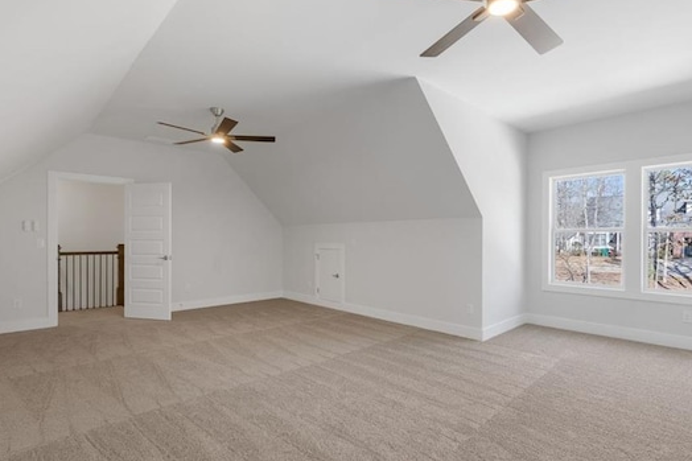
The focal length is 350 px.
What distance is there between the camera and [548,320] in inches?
187

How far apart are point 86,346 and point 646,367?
6.11 metres

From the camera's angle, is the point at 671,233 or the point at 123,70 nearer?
the point at 123,70

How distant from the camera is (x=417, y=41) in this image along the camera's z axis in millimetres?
2743

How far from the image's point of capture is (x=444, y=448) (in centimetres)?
205

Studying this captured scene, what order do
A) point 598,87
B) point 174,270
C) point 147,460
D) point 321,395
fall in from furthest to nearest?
point 174,270, point 598,87, point 321,395, point 147,460

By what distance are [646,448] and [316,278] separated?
18.0 feet

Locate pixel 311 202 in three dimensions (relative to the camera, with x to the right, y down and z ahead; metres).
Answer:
(-0.60, -0.49, 6.40)

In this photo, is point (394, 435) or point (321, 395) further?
point (321, 395)

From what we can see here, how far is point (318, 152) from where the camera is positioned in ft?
16.9

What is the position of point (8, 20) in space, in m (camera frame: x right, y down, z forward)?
(-1.41, -0.88, 1.64)

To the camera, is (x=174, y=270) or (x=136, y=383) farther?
(x=174, y=270)

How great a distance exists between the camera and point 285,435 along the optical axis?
2.27 metres

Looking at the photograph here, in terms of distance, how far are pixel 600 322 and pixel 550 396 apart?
7.70 feet

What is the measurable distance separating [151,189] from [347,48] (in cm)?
439

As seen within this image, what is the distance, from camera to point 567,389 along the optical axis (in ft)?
9.18

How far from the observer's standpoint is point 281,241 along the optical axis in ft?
25.7

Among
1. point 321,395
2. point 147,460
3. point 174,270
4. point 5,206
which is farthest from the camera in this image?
point 174,270

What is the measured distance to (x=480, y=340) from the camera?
4155 mm

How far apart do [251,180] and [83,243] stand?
4.28 metres

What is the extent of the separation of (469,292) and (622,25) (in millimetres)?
3010

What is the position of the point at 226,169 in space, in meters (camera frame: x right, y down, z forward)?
(-2.28, -1.16, 7.04)

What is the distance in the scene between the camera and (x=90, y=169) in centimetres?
576
